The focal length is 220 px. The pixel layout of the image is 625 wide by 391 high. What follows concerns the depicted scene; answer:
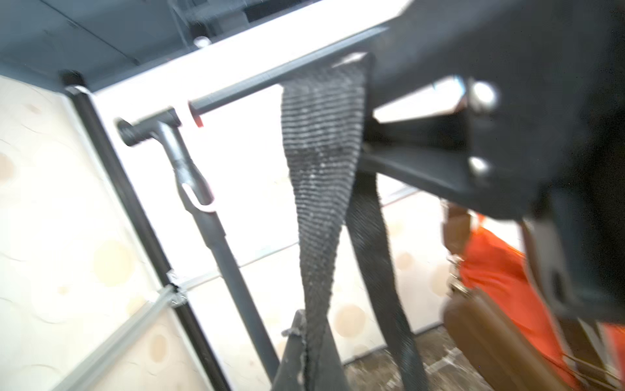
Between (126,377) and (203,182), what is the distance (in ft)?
1.574

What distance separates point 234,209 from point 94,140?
1.218 feet

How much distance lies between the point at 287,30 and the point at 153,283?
2.365 feet

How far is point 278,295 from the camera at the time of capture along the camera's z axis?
2.199 feet

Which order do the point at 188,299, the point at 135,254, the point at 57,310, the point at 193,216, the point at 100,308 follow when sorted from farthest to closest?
the point at 188,299
the point at 135,254
the point at 100,308
the point at 57,310
the point at 193,216

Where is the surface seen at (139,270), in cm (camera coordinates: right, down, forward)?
(-43.5, 18.0, 55.7)

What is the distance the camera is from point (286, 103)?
6.6cm

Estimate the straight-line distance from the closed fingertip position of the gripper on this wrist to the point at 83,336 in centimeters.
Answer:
53.7

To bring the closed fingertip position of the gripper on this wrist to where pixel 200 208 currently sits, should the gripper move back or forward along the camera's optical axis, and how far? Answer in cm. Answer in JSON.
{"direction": "forward", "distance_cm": 13.2}

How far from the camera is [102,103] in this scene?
1.845 ft

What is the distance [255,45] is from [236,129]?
0.685ft

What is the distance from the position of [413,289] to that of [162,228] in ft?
2.554

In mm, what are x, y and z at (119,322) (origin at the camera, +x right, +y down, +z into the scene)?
(-403, 252, 463)

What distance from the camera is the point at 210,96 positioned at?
229 mm

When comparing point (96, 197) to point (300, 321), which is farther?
point (96, 197)

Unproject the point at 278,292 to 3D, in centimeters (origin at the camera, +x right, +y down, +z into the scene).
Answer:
(-9.6, 27.9, 66.9)

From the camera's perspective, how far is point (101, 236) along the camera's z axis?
0.491m

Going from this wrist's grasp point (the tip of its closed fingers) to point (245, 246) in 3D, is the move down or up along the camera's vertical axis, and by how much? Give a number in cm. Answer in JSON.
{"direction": "down", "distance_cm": 9.0}

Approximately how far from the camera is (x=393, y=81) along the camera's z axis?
5.6 centimetres

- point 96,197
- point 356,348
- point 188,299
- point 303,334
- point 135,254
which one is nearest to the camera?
point 303,334

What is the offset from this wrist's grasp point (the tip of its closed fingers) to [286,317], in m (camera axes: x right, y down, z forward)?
(-0.073, 0.306, 0.587)

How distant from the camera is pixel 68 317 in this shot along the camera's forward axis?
1.247ft

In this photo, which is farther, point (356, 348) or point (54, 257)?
point (356, 348)

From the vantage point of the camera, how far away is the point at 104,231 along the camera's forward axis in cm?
50.1

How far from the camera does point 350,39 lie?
0.753ft

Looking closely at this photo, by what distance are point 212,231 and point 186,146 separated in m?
0.091
